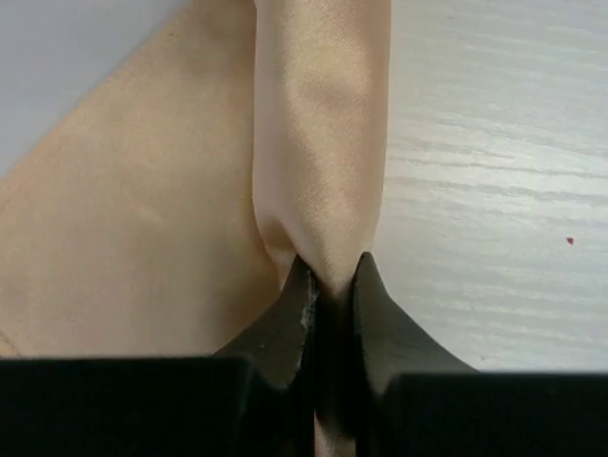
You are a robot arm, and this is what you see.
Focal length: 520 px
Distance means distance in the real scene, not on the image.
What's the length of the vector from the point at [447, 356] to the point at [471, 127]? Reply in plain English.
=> Around 96 mm, point to point.
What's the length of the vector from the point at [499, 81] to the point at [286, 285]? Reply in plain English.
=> Around 95 mm, point to point.
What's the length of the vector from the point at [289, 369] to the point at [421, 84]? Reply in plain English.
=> Around 113 mm, point to point.
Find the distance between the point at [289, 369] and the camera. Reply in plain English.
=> Estimated at 76 mm.
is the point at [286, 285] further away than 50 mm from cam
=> yes
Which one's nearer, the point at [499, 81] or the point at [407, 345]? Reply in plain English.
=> The point at [407, 345] is nearer the lens.
